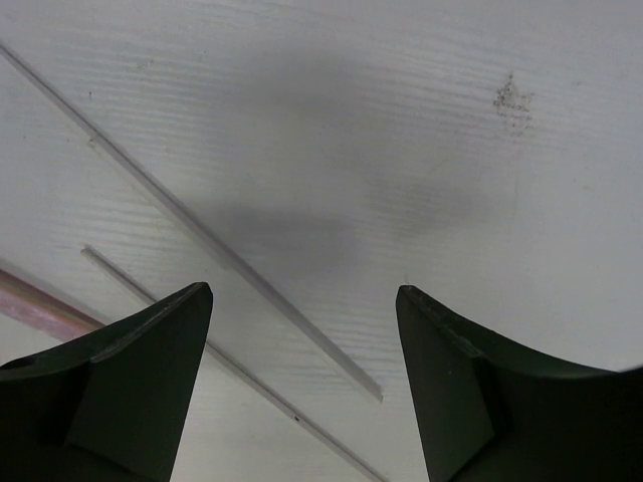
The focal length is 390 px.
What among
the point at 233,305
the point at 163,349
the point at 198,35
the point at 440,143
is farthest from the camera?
the point at 233,305

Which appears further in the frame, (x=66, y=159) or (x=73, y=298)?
(x=73, y=298)

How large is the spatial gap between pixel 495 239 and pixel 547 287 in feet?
0.143

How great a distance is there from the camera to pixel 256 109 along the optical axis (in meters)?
0.139

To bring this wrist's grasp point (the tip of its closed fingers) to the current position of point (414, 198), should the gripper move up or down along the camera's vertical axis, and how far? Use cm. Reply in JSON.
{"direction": "up", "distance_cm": 3.7}

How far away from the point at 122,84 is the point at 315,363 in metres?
0.147

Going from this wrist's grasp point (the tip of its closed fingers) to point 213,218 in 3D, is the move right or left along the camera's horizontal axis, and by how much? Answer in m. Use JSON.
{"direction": "left", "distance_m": 0.036}

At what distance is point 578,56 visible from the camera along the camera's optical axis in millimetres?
142

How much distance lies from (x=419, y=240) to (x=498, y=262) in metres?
0.042

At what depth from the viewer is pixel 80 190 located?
14.6 cm

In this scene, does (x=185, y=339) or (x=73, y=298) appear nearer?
(x=185, y=339)

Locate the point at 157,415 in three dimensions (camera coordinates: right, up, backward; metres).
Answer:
(-0.042, -0.044, -0.101)

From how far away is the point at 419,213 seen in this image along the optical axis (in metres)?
0.165

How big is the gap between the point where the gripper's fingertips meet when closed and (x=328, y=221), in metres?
0.032

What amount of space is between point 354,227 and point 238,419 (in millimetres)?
126

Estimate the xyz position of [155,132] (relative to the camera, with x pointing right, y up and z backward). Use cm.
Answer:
(-5.8, 4.1, -13.9)

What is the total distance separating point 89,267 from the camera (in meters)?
0.161

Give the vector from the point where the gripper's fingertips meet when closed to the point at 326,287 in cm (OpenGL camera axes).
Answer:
(0.9, -0.1, -2.8)

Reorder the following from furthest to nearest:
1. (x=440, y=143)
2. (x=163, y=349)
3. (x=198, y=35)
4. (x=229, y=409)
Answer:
(x=229, y=409), (x=440, y=143), (x=198, y=35), (x=163, y=349)

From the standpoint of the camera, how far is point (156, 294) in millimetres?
170

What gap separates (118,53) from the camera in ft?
0.415

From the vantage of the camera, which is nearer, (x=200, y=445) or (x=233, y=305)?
(x=233, y=305)

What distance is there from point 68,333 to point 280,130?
128 millimetres

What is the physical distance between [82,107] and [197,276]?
76 mm

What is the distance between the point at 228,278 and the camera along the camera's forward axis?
170 mm

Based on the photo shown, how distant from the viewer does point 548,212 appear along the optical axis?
0.563 ft

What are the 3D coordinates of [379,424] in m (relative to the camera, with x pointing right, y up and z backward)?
(0.036, -0.103, -0.226)
